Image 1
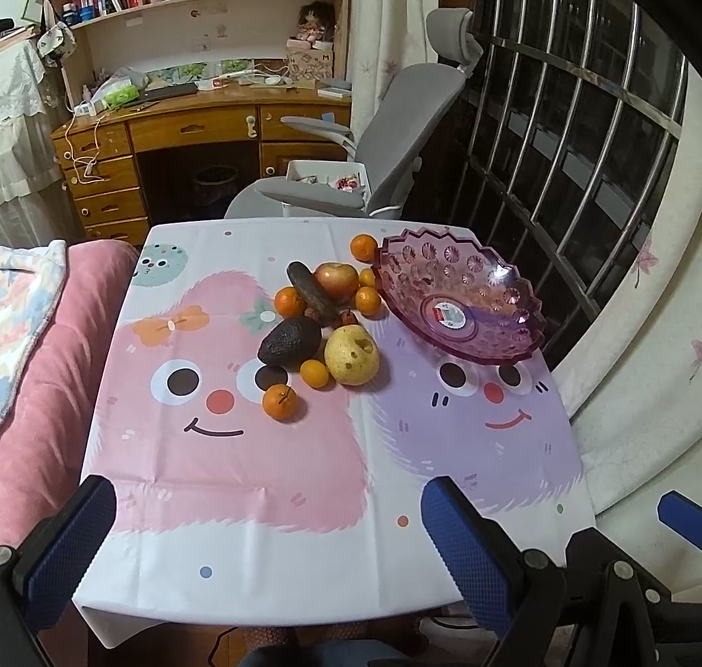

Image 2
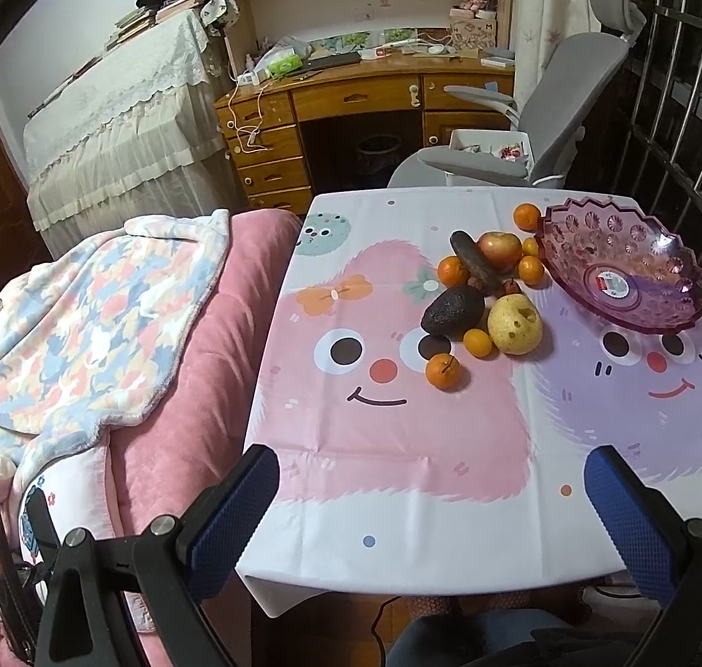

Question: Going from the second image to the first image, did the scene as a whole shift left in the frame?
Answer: yes

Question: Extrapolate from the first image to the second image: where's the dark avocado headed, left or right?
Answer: right

